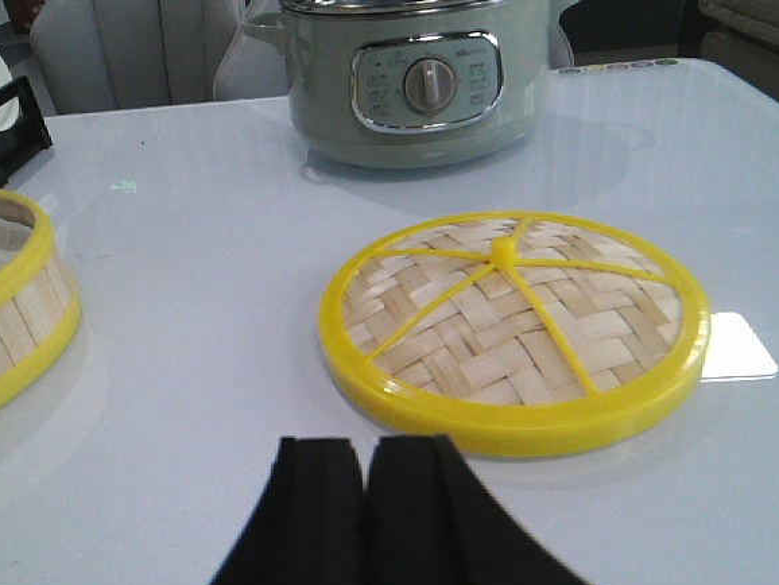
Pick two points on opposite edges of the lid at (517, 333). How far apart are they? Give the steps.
True size: about 20.6 cm
Edges: (321, 333), (708, 333)
Apparent size = 708 - 321 = 387 px
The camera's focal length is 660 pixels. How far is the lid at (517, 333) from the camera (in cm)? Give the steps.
Depth = focal length * true size / apparent size = 660 * 20.6 / 387 = 35.1 cm
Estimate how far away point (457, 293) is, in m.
0.369
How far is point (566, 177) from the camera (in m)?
0.571
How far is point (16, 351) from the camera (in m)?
0.390
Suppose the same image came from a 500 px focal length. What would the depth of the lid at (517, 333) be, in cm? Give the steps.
Depth = focal length * true size / apparent size = 500 * 20.6 / 387 = 26.6 cm
